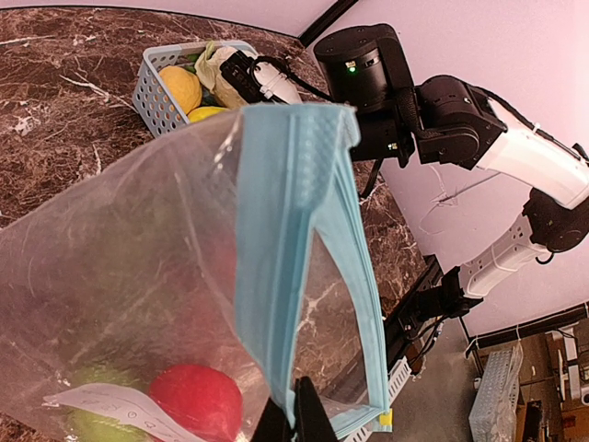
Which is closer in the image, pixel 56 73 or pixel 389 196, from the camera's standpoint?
pixel 56 73

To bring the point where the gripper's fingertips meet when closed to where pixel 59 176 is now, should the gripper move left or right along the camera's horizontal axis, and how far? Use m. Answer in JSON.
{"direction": "left", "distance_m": 0.250}

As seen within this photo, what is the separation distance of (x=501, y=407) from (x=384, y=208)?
56.8cm

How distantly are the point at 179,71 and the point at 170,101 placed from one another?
0.189 ft

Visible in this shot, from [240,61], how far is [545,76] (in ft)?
2.250

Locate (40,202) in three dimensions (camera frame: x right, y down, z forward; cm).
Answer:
(-25.5, -2.1, 25.9)

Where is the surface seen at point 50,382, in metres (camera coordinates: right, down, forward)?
(-0.197, 0.133, 0.187)

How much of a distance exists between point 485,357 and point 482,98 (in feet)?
2.743

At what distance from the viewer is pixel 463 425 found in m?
0.599

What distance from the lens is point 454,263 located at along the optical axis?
761mm

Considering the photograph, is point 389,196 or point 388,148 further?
point 389,196

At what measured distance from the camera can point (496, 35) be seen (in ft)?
1.748

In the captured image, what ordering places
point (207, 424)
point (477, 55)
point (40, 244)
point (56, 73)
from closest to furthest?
point (207, 424)
point (40, 244)
point (56, 73)
point (477, 55)

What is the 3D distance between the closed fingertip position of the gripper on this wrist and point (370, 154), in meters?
0.234

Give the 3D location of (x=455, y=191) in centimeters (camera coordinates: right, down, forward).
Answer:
(42.4, -7.6, 71.5)

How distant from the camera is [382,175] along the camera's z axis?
81.7cm

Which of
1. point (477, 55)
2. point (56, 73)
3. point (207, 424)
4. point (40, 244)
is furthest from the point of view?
point (477, 55)

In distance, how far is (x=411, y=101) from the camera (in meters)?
0.231

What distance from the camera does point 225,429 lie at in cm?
18.6

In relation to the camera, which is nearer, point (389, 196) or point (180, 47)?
point (180, 47)

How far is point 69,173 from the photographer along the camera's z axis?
0.950ft

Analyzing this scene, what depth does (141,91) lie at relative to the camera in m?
0.346

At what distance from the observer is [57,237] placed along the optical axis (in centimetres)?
24.9

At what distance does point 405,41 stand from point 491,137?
61.2 cm

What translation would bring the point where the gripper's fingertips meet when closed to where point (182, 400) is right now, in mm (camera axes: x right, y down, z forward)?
(-73, 67, 92)

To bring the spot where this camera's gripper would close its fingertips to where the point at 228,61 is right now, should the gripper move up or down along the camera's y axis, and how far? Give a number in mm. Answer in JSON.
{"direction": "up", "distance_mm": 206}

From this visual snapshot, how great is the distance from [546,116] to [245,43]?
2.151 feet
